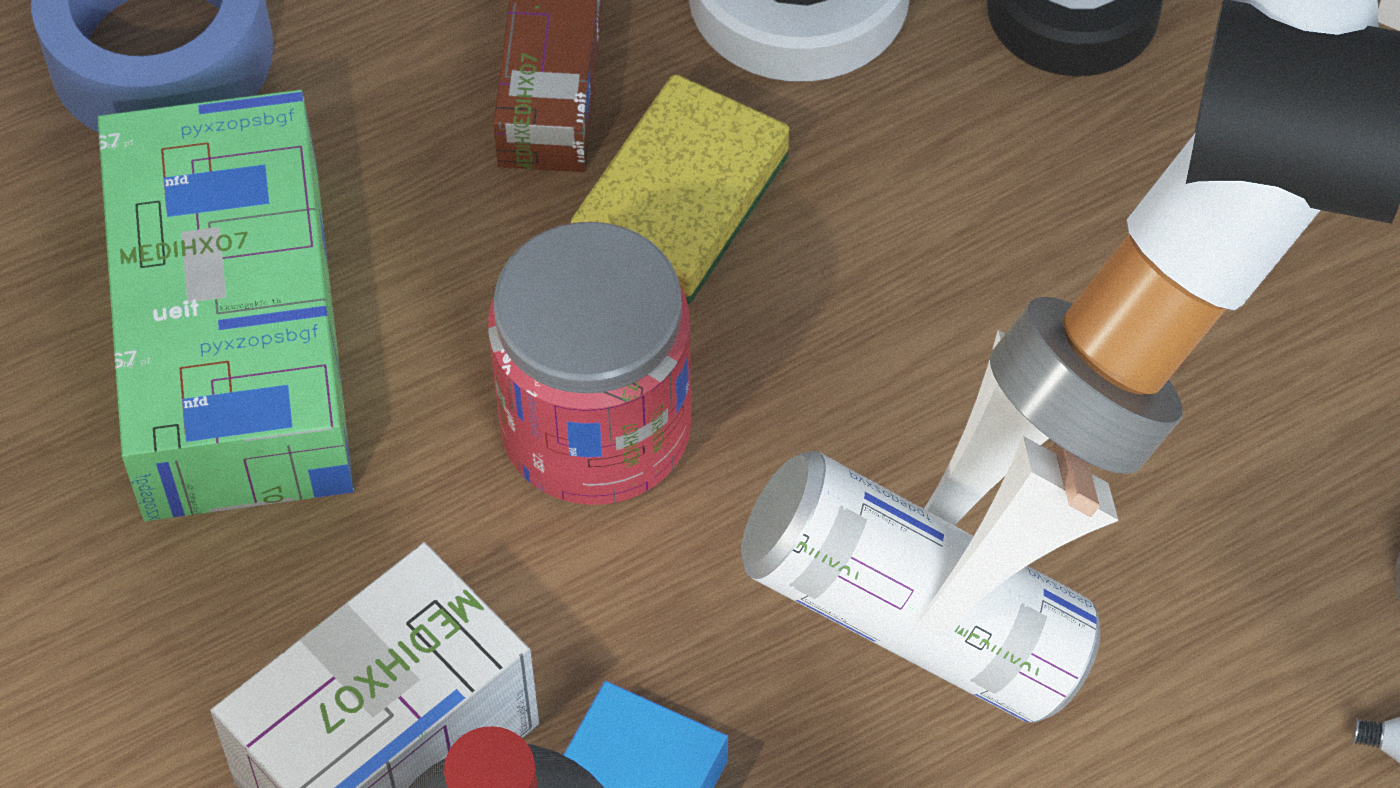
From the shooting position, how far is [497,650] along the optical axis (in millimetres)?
1315

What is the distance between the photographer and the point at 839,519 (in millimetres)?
1142

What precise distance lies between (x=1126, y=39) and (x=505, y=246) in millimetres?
322

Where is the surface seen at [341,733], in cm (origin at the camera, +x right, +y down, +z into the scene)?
(-14.9, 14.1, 129.6)

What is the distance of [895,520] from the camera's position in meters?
1.154

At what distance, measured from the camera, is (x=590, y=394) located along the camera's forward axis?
4.442ft

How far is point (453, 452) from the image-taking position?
4.765 feet

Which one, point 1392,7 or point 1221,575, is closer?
point 1221,575

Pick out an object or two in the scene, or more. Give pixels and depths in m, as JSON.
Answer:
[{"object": "box", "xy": [380, 687], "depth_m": 1.306}]

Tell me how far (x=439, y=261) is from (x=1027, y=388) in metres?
0.465

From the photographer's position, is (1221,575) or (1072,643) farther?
(1221,575)

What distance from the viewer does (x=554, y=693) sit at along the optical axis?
4.561 ft

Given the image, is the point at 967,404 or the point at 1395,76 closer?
the point at 1395,76

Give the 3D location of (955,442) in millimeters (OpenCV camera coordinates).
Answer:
(119, 23, 1454)

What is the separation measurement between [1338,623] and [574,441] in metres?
0.353

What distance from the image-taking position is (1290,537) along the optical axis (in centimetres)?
142.8

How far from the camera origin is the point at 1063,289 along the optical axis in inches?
58.89

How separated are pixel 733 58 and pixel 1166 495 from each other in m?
0.314
